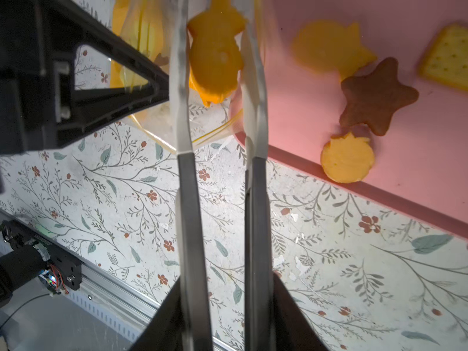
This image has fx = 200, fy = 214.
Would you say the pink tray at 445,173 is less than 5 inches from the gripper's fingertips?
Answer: No
